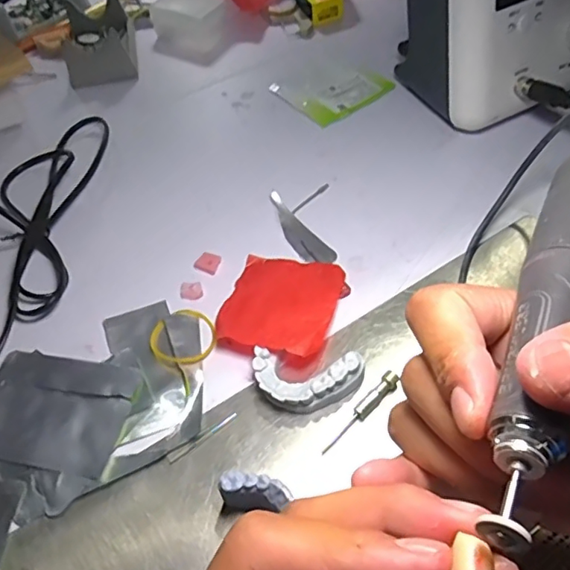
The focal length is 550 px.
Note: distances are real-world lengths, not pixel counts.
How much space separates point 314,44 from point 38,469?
1.526 feet

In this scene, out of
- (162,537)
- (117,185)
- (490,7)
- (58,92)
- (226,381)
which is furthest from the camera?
(58,92)

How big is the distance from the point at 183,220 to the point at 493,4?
0.269 m

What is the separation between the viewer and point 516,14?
0.393 m

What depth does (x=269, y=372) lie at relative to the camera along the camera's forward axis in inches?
12.53

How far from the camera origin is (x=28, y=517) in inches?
11.27

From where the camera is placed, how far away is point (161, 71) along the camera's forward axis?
1.799ft

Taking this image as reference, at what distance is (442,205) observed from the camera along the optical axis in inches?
16.22

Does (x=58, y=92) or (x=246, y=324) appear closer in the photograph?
(x=246, y=324)

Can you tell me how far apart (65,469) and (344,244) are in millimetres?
228

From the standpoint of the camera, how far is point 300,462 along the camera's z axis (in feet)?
0.963

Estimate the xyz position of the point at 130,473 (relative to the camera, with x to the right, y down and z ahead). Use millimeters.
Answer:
(-84, 102, 297)

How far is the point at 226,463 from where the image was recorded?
11.69 inches

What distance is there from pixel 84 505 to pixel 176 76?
16.06 inches

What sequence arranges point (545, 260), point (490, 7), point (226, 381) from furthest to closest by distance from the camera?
1. point (490, 7)
2. point (226, 381)
3. point (545, 260)

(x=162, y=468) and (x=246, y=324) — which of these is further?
(x=246, y=324)

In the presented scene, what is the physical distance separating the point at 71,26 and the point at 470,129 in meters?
0.414

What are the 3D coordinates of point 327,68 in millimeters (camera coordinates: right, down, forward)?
(41, -210, 531)

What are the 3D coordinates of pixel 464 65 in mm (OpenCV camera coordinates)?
(137, -167, 414)

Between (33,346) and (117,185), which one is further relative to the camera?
(117,185)

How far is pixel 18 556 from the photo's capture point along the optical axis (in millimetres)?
275

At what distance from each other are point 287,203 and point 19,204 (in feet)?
0.682

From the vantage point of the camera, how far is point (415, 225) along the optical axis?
0.399 meters
